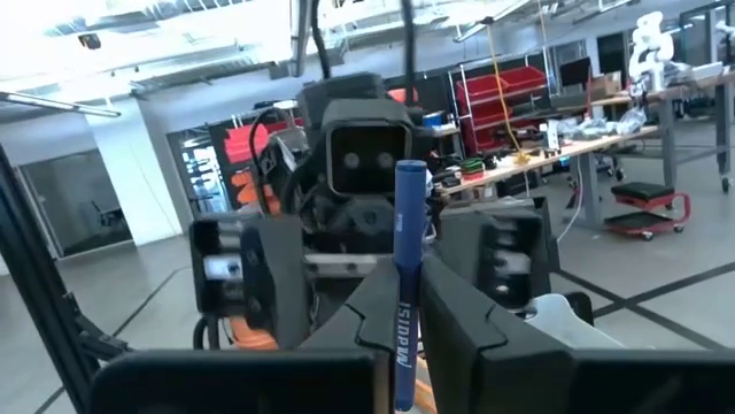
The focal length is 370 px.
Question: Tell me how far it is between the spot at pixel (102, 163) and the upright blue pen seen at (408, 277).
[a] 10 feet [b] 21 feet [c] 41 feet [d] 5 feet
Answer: b

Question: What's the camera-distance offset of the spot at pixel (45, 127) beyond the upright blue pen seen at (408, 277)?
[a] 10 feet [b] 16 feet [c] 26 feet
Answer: b

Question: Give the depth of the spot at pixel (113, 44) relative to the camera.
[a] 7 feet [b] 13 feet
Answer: b

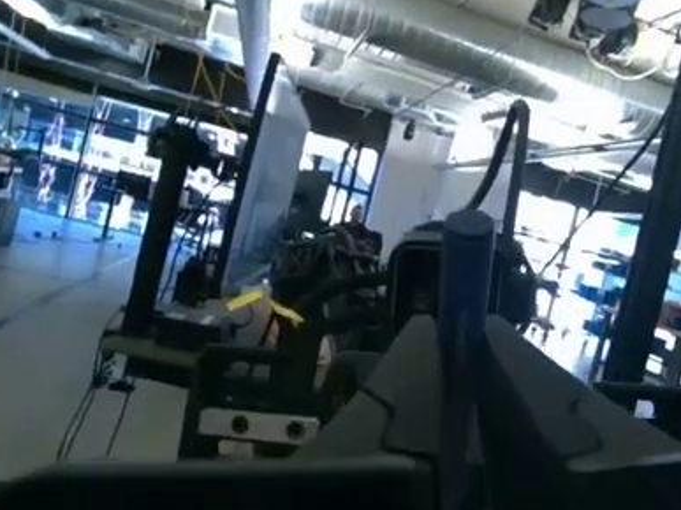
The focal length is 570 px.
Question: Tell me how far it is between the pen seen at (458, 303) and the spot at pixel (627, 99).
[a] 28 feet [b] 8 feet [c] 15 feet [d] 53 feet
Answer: c

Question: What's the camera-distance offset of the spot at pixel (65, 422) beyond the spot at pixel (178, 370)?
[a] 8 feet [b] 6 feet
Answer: b

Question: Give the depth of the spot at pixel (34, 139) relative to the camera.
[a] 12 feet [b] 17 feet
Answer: b

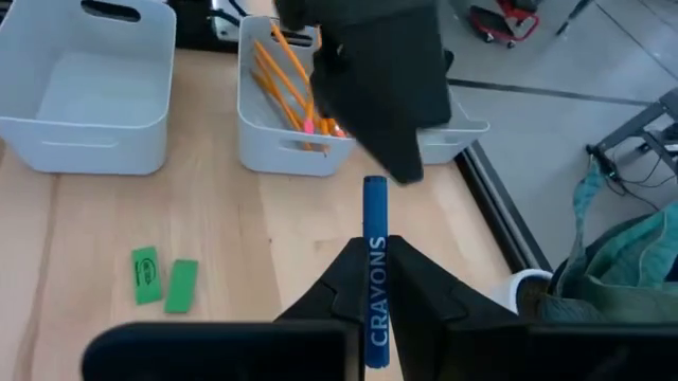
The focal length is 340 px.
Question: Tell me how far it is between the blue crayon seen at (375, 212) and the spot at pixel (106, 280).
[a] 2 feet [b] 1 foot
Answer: b

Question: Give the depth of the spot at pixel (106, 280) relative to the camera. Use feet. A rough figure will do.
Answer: 1 foot

